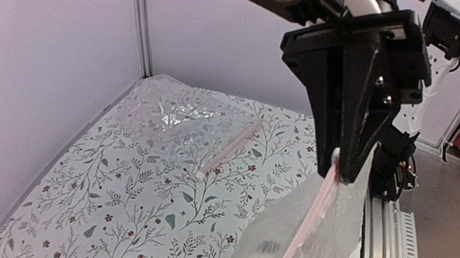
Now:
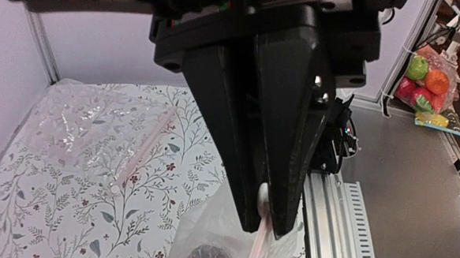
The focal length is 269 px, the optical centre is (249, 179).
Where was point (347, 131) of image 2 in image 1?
[408, 168]
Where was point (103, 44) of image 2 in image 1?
[201, 52]
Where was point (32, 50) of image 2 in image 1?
[134, 43]
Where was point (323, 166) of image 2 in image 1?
[384, 192]
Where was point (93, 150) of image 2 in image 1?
[181, 140]
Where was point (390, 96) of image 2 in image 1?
[450, 144]
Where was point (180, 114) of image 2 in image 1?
[264, 127]
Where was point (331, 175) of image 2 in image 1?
[390, 202]
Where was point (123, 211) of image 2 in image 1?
[203, 196]
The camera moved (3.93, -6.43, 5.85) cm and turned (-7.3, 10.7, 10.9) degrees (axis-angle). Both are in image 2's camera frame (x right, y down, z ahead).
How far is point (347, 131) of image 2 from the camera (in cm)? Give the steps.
Same point in image 1: (408, 168)
Lens distortion: too large to triangulate
Depth by eye ≈ 62.6 cm
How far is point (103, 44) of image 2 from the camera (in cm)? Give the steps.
Same point in image 1: (201, 52)
Lens distortion: too large to triangulate
Depth by eye ≈ 60.4 cm
